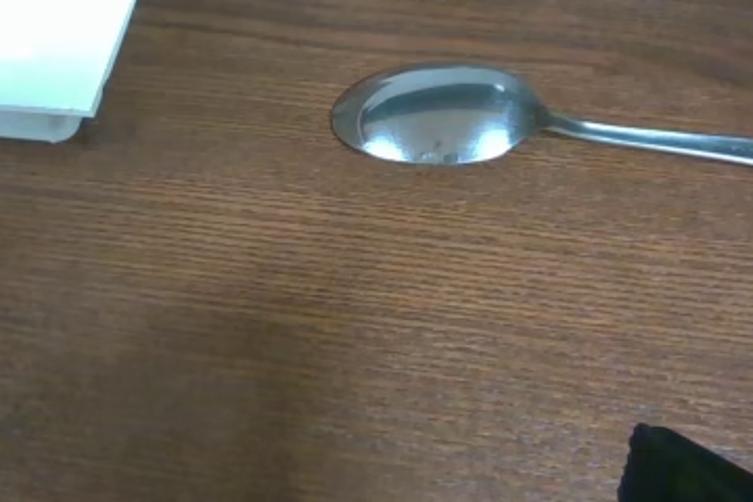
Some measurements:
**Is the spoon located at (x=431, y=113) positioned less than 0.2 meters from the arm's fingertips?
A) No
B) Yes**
B

